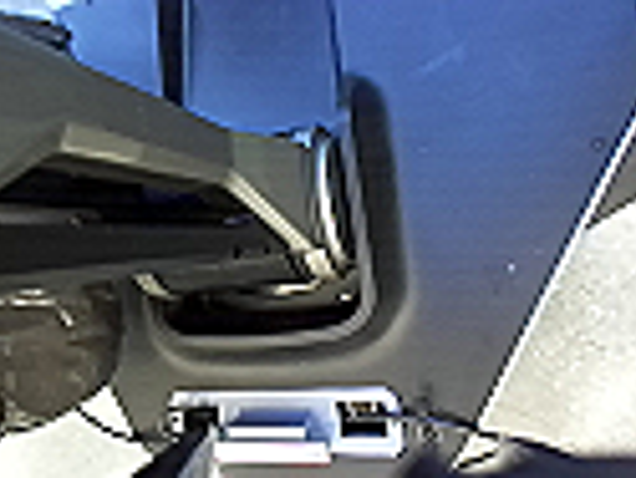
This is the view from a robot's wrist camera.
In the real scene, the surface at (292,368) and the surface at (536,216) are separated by 0.239 metres, point to point.
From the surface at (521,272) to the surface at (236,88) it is 0.324 metres.
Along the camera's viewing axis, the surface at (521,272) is 0.368 metres out.
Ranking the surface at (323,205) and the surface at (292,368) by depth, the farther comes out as the surface at (292,368).
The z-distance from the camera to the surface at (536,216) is 0.368 metres.
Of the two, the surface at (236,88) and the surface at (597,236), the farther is the surface at (597,236).
